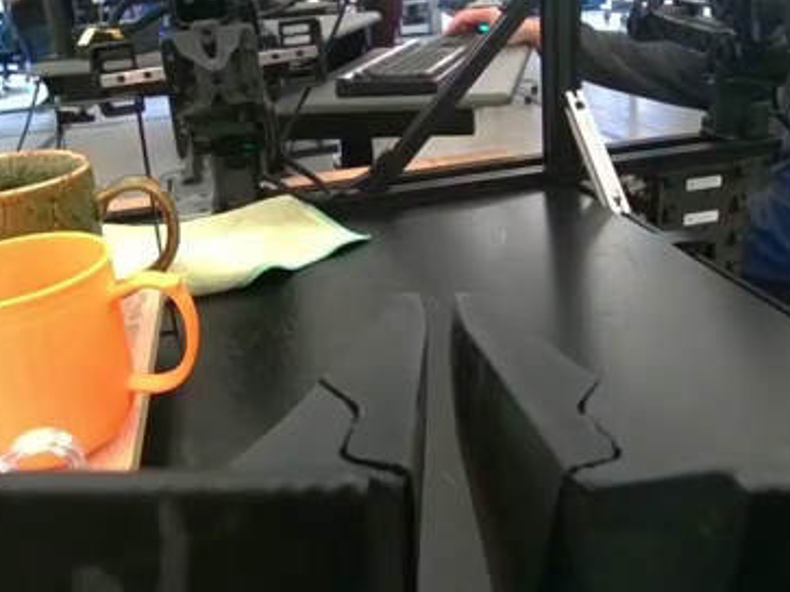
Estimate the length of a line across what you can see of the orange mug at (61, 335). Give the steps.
Physical span ≈ 10.5 cm
Edges: (27, 237), (99, 444)
Span in the image = √((99 - 27)² + (444 - 237)²) = 219 px
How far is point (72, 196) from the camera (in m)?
0.373
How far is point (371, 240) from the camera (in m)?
0.640
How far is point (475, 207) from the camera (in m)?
0.692
